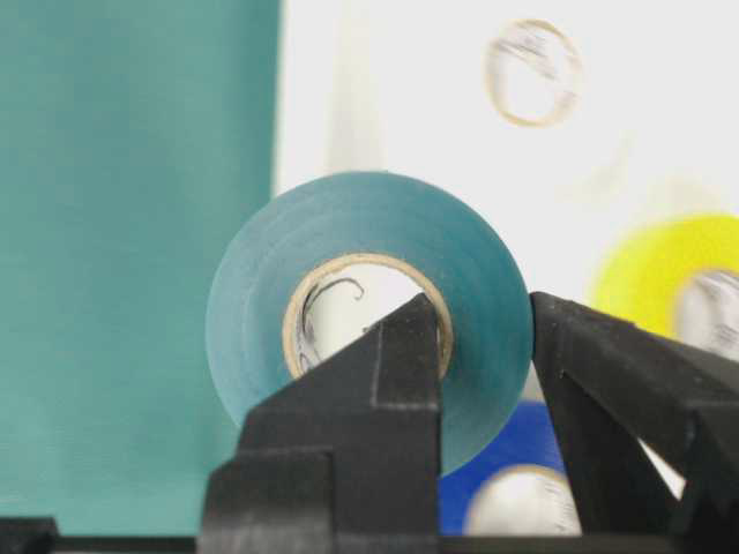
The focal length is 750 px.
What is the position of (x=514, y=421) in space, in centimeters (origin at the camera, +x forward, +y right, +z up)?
(23.0, 4.6, -4.1)

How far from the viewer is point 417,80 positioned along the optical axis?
249mm

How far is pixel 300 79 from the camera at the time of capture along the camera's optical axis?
0.773 ft

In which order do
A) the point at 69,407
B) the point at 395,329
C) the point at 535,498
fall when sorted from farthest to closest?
the point at 535,498, the point at 69,407, the point at 395,329

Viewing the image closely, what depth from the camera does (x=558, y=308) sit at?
148 millimetres

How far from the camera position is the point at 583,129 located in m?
0.266

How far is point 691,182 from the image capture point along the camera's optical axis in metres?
0.277

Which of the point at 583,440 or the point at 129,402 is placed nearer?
the point at 583,440

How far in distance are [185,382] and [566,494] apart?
0.403 ft

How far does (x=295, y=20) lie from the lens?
9.33 inches

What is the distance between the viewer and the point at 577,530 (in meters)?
0.233

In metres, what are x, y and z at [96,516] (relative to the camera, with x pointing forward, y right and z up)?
(0.215, -0.077, -0.066)

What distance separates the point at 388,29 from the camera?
9.73 inches

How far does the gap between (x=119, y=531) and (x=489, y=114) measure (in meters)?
0.176

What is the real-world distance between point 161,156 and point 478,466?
134 mm

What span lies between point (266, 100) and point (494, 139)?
0.256ft

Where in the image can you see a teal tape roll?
[371,221]

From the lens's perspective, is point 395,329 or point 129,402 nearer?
point 395,329
